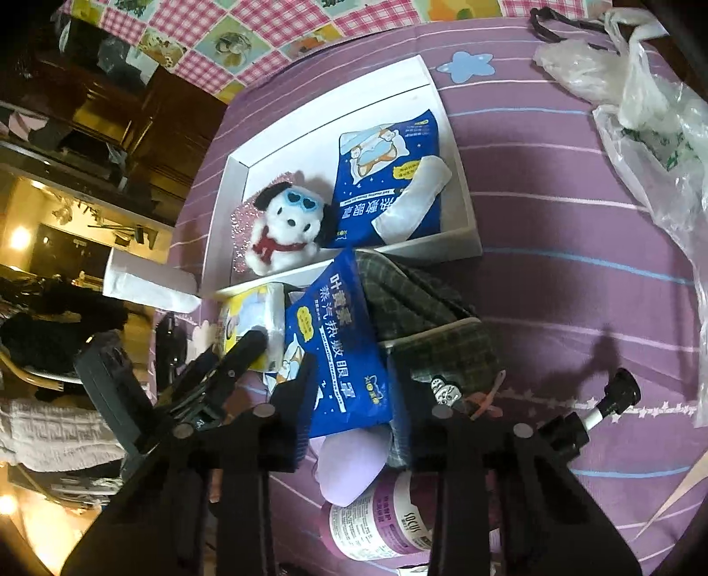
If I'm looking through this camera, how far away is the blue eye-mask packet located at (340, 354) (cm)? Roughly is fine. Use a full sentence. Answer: Measured from the camera, the blue eye-mask packet located at (340, 354) is 15 centimetres away.
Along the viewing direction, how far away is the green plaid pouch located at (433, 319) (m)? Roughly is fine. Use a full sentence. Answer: Along the camera's viewing axis, the green plaid pouch located at (433, 319) is 0.12 metres out.
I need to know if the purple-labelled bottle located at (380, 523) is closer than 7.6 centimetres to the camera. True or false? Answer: False.
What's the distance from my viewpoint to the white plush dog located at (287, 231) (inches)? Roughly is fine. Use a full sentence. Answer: The white plush dog located at (287, 231) has a depth from the camera of 8 inches.
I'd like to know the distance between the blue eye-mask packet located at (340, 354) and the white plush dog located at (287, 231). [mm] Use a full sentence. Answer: In the real scene, the blue eye-mask packet located at (340, 354) and the white plush dog located at (287, 231) are separated by 102 millimetres, point to point.
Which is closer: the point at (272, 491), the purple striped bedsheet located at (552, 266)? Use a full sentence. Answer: Measured from the camera, the closer of the point at (272, 491) and the purple striped bedsheet located at (552, 266) is the purple striped bedsheet located at (552, 266).
